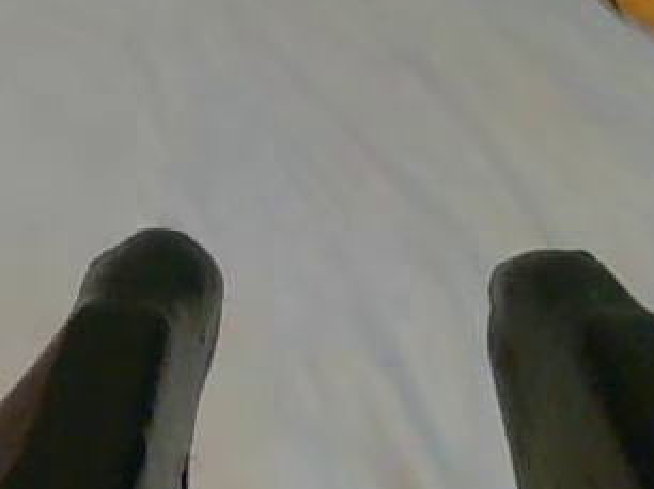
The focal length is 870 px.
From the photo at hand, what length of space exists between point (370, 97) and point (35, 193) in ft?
0.693

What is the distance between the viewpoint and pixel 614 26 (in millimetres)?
685

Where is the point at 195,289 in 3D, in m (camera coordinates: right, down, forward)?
(-0.014, 0.005, 0.094)

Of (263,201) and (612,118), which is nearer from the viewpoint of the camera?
(263,201)

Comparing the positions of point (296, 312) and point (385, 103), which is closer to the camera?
point (296, 312)

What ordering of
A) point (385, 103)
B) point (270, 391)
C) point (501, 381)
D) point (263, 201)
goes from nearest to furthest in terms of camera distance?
point (501, 381) → point (270, 391) → point (263, 201) → point (385, 103)

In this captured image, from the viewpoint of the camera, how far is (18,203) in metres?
0.330

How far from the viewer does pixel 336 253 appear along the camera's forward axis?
1.187 ft

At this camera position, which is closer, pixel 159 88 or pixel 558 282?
pixel 558 282

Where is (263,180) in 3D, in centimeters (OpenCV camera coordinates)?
(-2.9, -2.9, 39.0)

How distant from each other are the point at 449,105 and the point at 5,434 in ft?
1.486

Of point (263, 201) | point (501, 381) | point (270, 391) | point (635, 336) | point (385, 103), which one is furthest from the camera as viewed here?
point (385, 103)

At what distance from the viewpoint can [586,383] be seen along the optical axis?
77 mm

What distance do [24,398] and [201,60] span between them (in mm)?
415

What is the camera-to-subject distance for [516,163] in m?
0.466

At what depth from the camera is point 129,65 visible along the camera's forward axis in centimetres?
44.2

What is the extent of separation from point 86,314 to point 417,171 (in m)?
0.362

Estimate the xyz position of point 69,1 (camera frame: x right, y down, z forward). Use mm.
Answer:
(-147, -138, 482)

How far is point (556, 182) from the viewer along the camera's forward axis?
46.0 centimetres

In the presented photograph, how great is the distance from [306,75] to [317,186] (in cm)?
10.9

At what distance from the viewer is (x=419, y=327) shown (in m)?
0.338

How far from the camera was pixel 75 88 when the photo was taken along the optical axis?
0.409 metres

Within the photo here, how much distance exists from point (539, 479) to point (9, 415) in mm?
54
